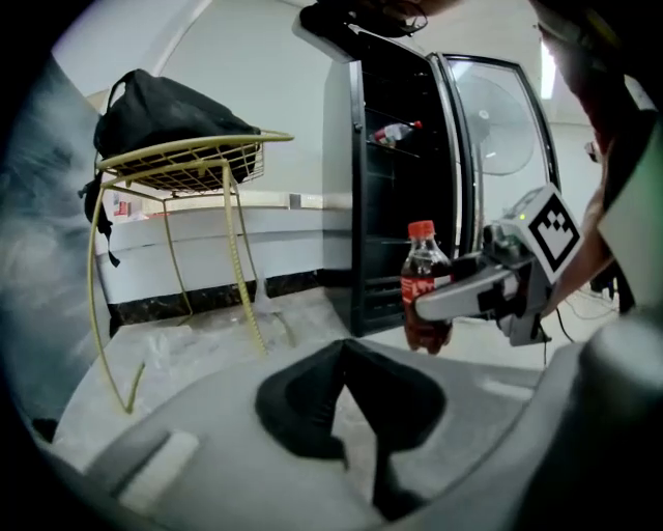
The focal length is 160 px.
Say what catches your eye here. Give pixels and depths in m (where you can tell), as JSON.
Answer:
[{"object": "low white wall", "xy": [207, 239], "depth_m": 0.474}, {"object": "black fridge", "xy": [399, 175], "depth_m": 0.614}, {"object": "yellow wire stand", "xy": [186, 160]}, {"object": "black backpack", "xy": [166, 114]}]

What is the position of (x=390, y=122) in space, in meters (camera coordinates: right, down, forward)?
(0.228, -0.602, 0.527)

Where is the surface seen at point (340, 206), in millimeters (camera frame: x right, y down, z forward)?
(7, -142, 395)

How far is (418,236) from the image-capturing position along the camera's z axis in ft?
0.520

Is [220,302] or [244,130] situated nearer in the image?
[244,130]

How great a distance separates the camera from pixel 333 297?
541 mm

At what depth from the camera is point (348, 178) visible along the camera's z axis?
1.086 feet

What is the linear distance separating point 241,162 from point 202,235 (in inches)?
14.44

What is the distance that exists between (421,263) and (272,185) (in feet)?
2.944

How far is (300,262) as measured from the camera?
70.4cm

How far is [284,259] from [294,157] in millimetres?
655

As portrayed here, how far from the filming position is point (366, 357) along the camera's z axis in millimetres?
79

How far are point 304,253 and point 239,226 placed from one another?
297 millimetres

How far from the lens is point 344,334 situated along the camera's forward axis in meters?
0.426

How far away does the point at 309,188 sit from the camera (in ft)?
3.015

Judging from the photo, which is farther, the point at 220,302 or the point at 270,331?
the point at 220,302

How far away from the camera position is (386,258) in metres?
0.605

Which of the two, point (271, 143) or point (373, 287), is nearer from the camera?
point (373, 287)
